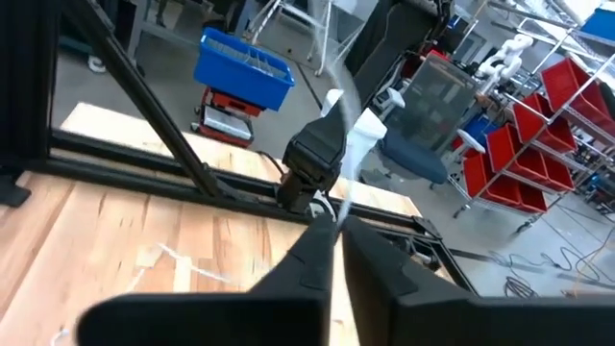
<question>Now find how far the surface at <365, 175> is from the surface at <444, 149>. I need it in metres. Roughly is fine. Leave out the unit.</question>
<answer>0.61</answer>
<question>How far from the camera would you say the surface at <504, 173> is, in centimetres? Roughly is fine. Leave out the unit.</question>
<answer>269</answer>
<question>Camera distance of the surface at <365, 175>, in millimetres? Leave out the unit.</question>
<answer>2345</answer>
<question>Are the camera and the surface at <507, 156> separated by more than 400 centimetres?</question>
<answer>No</answer>
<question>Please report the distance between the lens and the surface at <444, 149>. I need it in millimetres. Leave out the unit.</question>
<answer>2291</answer>
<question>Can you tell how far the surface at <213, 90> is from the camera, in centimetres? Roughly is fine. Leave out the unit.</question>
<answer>183</answer>
